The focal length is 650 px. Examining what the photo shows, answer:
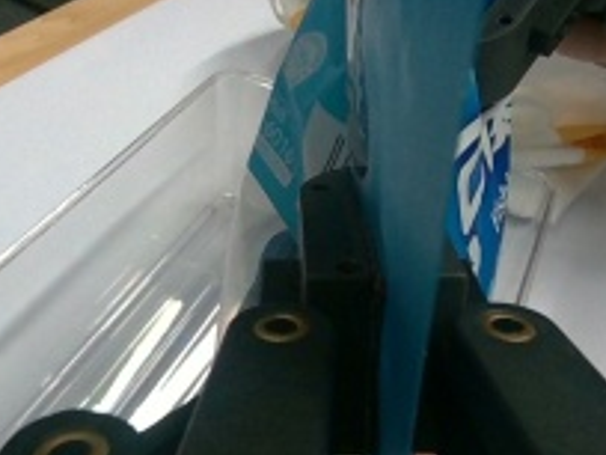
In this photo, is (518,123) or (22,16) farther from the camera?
(22,16)

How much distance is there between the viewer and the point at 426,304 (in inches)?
2.63

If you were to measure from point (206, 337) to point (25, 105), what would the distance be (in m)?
0.212

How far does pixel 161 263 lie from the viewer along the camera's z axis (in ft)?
1.022

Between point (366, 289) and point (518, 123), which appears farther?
point (518, 123)

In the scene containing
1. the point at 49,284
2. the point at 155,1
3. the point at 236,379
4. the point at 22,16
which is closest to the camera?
the point at 236,379

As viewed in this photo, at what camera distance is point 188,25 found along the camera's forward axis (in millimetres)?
491

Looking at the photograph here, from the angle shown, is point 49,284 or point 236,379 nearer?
point 236,379

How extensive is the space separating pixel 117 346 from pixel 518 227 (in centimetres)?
21.6

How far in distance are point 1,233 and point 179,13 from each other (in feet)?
0.863

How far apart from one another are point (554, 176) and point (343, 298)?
12.14 inches

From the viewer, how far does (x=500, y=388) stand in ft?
0.212

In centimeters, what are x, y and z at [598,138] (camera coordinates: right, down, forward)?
(16.1, -4.9, 35.0)

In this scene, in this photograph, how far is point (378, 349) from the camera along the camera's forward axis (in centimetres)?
8.0

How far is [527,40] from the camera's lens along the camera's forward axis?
0.153 m

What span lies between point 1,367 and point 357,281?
0.230 meters

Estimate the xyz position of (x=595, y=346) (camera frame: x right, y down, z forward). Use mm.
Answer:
(135, 55, 300)

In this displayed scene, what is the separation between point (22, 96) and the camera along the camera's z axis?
15.80 inches

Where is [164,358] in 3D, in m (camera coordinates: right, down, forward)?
(-0.058, 0.055, 0.273)

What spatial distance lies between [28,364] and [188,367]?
0.215 feet

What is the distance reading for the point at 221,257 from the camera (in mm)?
318

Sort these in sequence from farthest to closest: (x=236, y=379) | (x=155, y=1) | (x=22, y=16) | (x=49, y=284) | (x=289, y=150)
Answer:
(x=22, y=16), (x=155, y=1), (x=49, y=284), (x=289, y=150), (x=236, y=379)

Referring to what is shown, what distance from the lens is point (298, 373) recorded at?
6.7 centimetres
